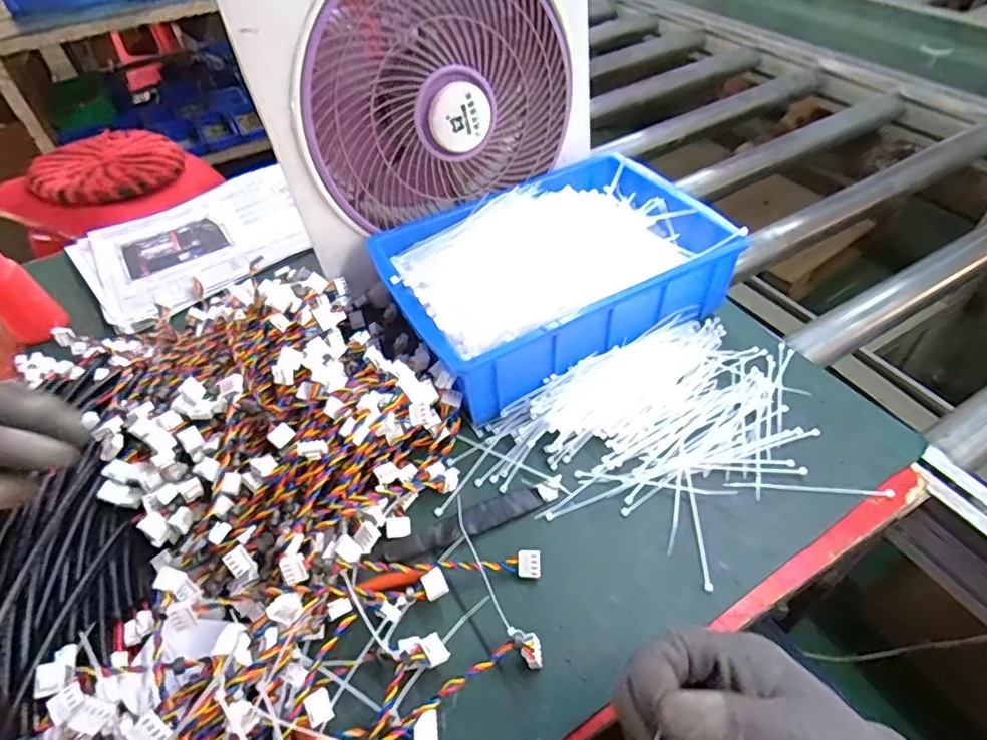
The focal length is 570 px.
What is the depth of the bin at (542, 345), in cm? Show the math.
Opposite edges: (421, 339), (704, 203)
True span ~ 30.0 cm
Span in the image = sqrt((704 - 421)**2 + (339 - 203)**2) = 314 px
Distance from the camera = focal length * true span / span in the image = 570 * 30.0 / 314 = 54.5 cm
